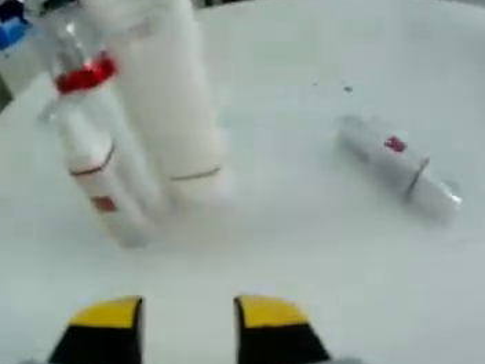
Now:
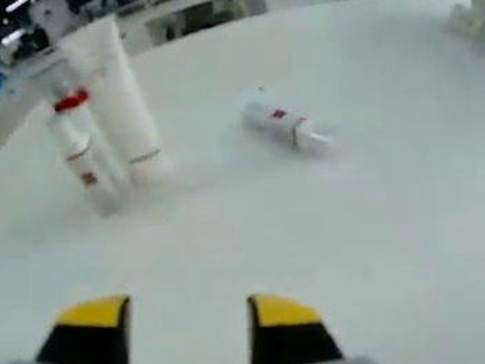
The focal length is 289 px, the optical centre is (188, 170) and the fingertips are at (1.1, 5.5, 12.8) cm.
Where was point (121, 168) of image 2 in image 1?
[160, 188]
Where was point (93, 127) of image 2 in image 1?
[119, 122]
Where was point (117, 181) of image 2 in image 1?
[152, 207]
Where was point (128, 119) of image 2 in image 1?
[185, 111]
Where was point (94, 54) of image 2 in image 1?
out of view
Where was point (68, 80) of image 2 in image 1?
[84, 41]
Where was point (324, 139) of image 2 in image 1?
[456, 200]
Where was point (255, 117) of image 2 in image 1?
[357, 139]
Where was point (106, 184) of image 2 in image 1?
[133, 211]
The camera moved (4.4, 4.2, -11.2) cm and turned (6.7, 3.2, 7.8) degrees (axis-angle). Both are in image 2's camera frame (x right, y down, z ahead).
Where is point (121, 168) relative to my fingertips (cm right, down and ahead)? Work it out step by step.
Match in image 1: (160, 188)
Lens distortion: small
Without the rotation = (160, 188) rotated by (-6.7, -3.2, -7.8) degrees = (148, 227)
Parallax in y = 227 − 168 = 59 px
Pixels from centre = 227 − 170 = 57 px
Depth = (focal length × move down − pixels from centre × move ahead) / parallax = (289 × 4.2 − 57 × (-11.2)) / 59 = (1213.8 − (-638.4)) / 59 = 1852.2 / 59 = 31.4 cm
Right of the camera = (x − centre x) × depth / focal length = (121 − 188) × 31.4 / 289 = -7.3 cm
Down from the camera = (y − centre y) × depth / focal length = (168 − 170) × 31.4 / 289 = -0.2 cm
From the fingertips = (right, down, depth) − fingertips = (-7.3, -0.2, 31.4) − (1.1, 5.5, 12.8) = (-8.4, -5.7, 18.6) cm
Is that point where the fingertips would close? no
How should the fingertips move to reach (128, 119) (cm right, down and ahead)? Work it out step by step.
Match in image 1: (185, 111)
Lens distortion: small
Without the rotation = (185, 111) rotated by (-6.7, -3.2, -7.8) degrees = (163, 147)
Parallax in x = 163 − 128 = 35 px
Pixels from centre = 163 − 188 = -25 px
Depth = (focal length × move right − pixels from centre × move ahead) / parallax = (289 × 4.4 − (-25) × (-11.2)) / 35 = (1271.6 − 280) / 35 = 991.6 / 35 = 28.3 cm
Right of the camera ≈ -6.0 cm
Down from the camera ≈ -5.1 cm
From the fingertips = (right, down, depth) − fingertips = (-6.0, -5.1, 28.3) − (1.1, 5.5, 12.8) = (-7.1, -10.6, 15.5) cm
Is that point where the fingertips would close? no
